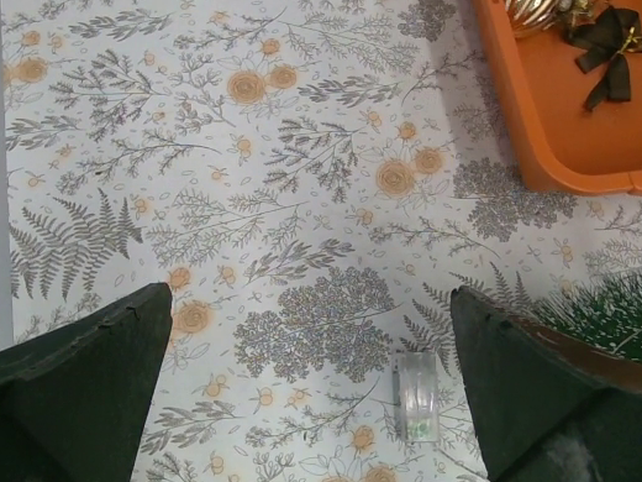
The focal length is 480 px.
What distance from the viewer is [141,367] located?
123 millimetres

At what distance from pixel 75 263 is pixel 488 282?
394 millimetres

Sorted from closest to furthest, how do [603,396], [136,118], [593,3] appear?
[603,396], [136,118], [593,3]

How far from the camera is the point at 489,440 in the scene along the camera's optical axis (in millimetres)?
117

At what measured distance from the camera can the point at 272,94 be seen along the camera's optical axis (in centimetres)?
50.1

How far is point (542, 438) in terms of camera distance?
0.296 feet

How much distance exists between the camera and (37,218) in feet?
1.481

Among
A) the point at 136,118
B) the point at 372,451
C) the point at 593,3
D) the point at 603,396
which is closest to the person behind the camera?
the point at 603,396

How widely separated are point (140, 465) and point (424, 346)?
10.68 inches

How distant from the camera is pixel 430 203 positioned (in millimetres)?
487

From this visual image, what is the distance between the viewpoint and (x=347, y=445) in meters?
0.427

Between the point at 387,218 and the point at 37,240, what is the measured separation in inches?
13.19

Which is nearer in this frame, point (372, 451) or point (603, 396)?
point (603, 396)

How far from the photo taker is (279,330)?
1.463 feet

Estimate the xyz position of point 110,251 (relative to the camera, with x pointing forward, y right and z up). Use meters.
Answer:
(0.450, -0.199, -0.010)

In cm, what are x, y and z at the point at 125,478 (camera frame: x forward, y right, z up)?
(11.6, -4.7, -5.7)

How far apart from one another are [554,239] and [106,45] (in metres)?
0.508

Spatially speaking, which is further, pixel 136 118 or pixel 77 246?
pixel 136 118

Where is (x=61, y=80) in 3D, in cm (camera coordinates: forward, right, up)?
(48.6, -26.9, 16.5)

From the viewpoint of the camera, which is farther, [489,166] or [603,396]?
[489,166]

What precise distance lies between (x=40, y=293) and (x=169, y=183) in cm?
15.5

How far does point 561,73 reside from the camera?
0.511m

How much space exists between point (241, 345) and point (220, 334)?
0.071ft
